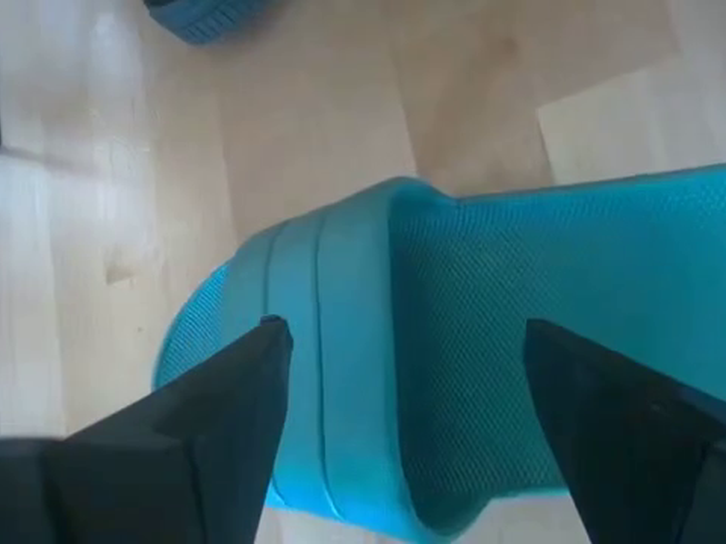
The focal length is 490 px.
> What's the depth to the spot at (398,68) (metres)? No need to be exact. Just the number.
0.21
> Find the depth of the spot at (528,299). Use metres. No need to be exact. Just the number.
0.15
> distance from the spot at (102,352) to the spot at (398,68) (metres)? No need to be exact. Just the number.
0.22
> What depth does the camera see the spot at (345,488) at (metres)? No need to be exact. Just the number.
0.14
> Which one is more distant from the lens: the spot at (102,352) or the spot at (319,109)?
spot at (102,352)
